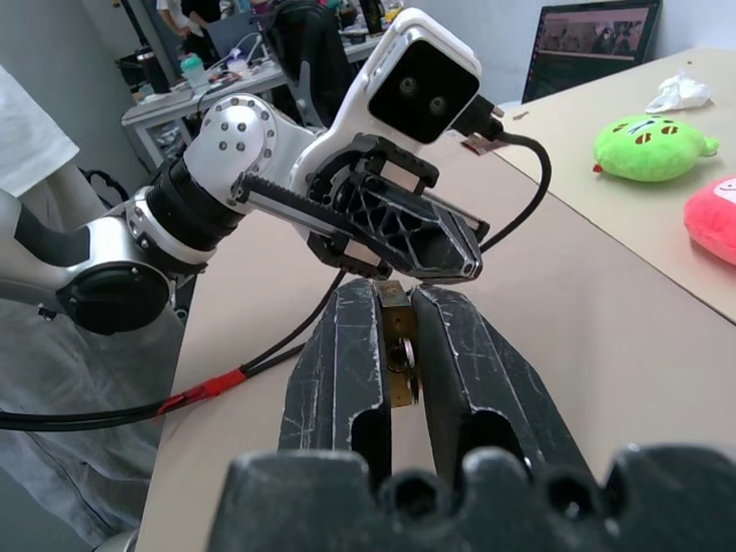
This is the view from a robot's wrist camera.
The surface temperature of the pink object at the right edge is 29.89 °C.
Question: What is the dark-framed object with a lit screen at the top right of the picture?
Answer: It looks like an open laptop or a monitor.

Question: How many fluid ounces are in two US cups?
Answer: Two US cups hold 16 US fluid ounces.

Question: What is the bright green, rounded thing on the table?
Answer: It looks like a soft plush toy.

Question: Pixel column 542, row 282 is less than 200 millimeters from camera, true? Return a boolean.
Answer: False

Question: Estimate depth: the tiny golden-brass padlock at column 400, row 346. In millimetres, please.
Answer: Roughly 93 millimeters

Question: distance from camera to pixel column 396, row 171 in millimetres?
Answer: Roughly 198 millimeters

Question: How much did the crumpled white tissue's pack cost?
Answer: I can't tell the price from the photo.

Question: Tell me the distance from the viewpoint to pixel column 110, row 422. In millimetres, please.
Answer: Roughly 317 millimeters

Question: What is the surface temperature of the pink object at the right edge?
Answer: 29.89 °C

